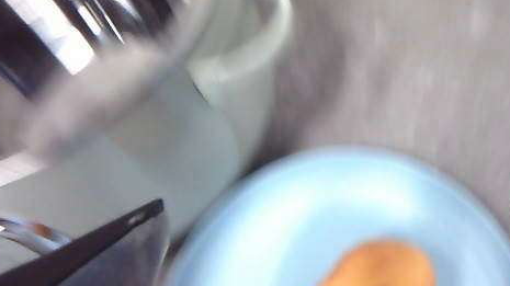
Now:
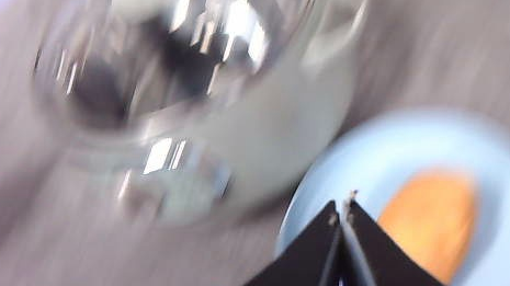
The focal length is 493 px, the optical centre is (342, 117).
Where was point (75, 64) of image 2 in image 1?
out of view
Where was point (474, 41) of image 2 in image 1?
[419, 54]
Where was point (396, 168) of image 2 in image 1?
[319, 227]
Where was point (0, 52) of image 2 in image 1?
out of view
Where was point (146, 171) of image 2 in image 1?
out of view
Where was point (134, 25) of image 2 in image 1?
out of view
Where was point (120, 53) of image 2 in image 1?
out of view
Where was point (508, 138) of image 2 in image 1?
[461, 191]
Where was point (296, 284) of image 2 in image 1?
on the gripper
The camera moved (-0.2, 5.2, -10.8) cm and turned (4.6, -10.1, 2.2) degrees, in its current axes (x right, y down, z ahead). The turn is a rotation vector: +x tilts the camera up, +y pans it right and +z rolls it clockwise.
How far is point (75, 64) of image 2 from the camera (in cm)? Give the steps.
In image 1: out of view, so can't triangulate
Estimated depth ≈ 42.1 cm
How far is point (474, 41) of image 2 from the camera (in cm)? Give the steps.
In image 1: (419, 54)
Lens distortion: small
With the camera's turn undone = (419, 54) rotated by (-4.6, 10.1, -2.2) degrees = (509, 87)
Parallax in y = 87 − 41 = 46 px
Pixels from centre = 87 − 117 = -30 px
Depth = (focal length × move down − pixels from centre × move ahead) ÷ parallax = (493 × 5.2 − (-30) × (-10.8)) ÷ 46 = (2563.6 − 324) ÷ 46 = 2239.6 ÷ 46 = 48.7 cm
